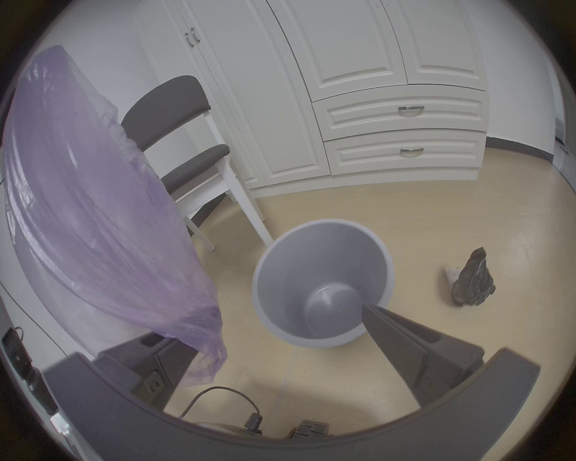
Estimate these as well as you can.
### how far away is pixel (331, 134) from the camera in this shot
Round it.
approx. 61 centimetres

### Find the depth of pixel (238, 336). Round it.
approx. 42 centimetres

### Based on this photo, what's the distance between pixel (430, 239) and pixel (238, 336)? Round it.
approx. 70 centimetres

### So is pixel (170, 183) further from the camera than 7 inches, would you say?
yep

